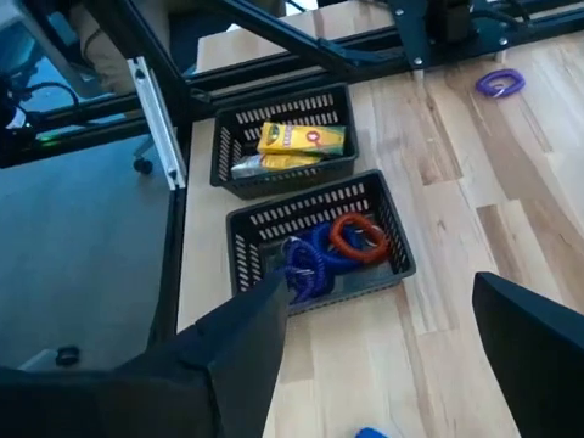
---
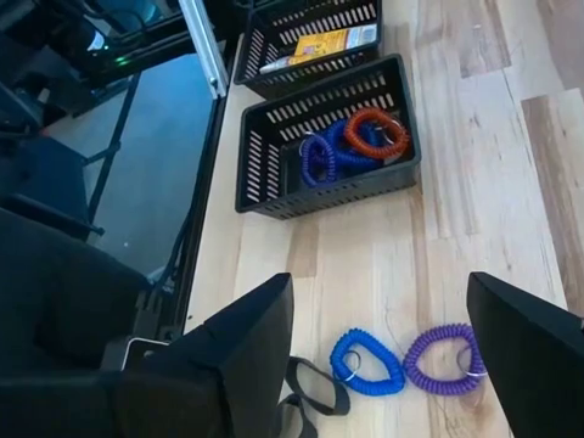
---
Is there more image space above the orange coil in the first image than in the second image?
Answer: Yes
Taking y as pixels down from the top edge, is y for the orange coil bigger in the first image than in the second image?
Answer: Yes
